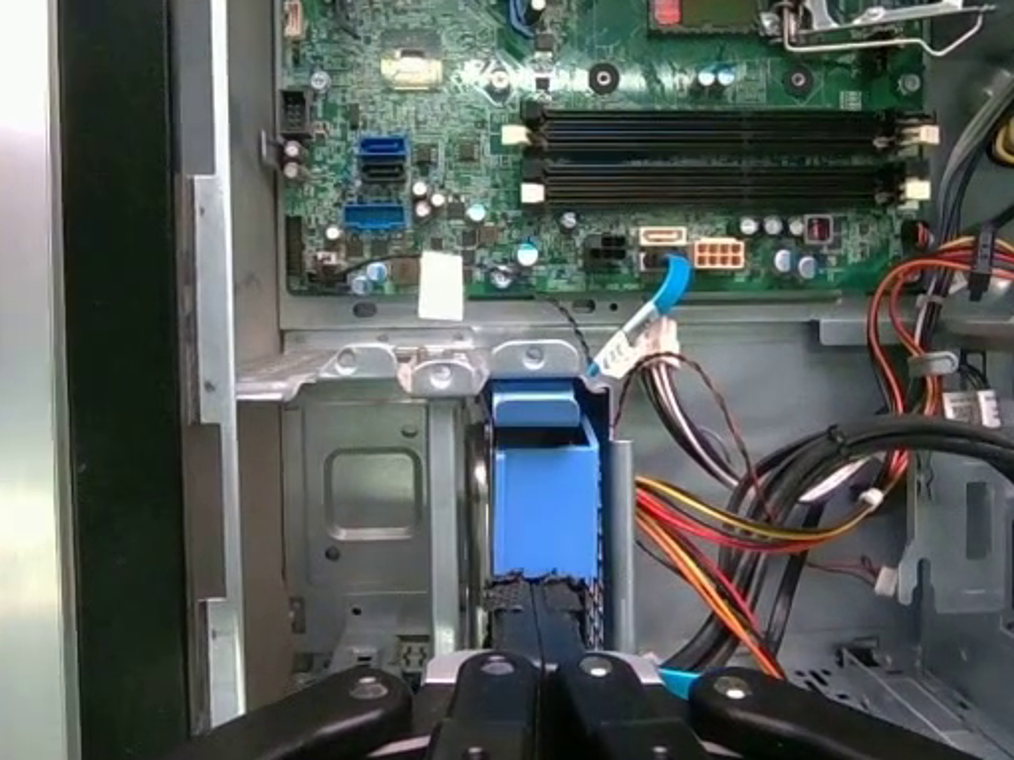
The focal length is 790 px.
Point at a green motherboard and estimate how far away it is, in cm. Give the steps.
Pixel: (536, 74)
Endpoints: (280, 67), (921, 67)
Size in the image = 921 - 280 = 641 px
Physical size ≈ 24.1 cm
Depth = focal length * physical size / size in the image = 790 * 24.1 / 641 = 29.7 cm
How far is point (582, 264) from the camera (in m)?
0.29
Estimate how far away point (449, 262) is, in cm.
26.8
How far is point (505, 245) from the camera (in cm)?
28.9
